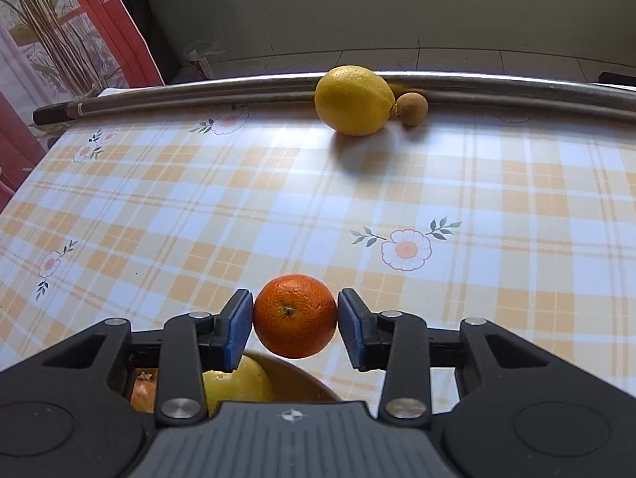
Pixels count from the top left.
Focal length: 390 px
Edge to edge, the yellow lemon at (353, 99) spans 6 centimeters.
